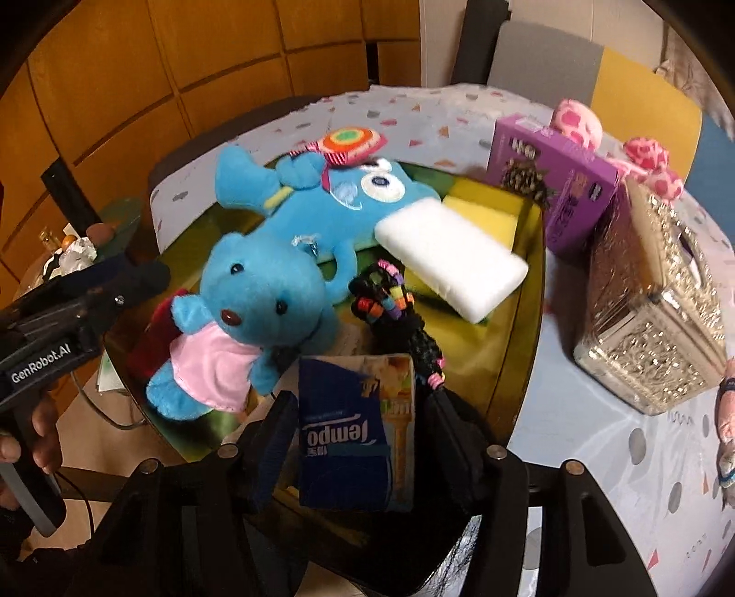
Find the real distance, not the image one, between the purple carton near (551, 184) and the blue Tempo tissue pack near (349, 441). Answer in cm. 24.5
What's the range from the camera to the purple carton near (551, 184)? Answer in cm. 17.9
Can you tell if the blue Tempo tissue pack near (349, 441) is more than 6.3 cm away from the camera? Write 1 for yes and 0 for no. 1
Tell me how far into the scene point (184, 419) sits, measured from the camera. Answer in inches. 6.1
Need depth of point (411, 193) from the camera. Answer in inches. 8.1
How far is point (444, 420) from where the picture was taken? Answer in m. 0.093
